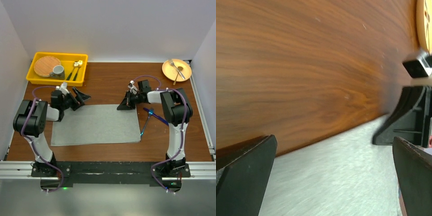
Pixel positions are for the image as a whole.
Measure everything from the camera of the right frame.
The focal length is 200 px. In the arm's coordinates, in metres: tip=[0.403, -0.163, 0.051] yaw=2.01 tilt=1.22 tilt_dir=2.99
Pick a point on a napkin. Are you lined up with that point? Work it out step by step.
Napkin: pixel (330, 189)
Spot straight below the gripper: (291, 138)
Offset right in the picture ≈ 0.059 m
Offset up in the picture ≈ -0.060 m
Picture right, in the arm's axes = (cos(yaw), sin(yaw)) = (cos(2.01), sin(2.01)) = (-0.425, 0.905)
Picture up, in the arm's axes = (-sin(yaw), cos(yaw)) = (-0.905, -0.425)
Move = offset right × picture right + offset up × picture up = 0.059 × (-0.425, 0.905) + (-0.060) × (-0.905, -0.425) = (0.029, 0.079) m
New position = tip + move = (0.403, -0.163) + (0.029, 0.079) = (0.432, -0.084) m
Distance to move = √(0.029² + 0.079²) = 0.084 m
Lined up (within 0.02 m)? 0.084 ≥ 0.02, so no
